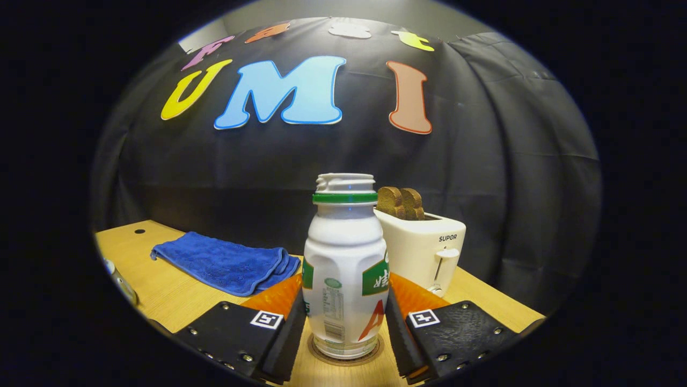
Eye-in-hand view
Taking the white toaster near [423, 252] as the reference, the folded blue towel near [226, 262] is farther away by 0.075 m.
Taking the spot at pixel [228, 292] as the reference, the spot at pixel [404, 73] is farther away by 0.185 m.
Taking the spot at pixel [438, 248] as the reference, the spot at pixel [450, 88] is farther away by 0.211 m.
From the lens, the spot at pixel [422, 114] is about 0.400 m away.
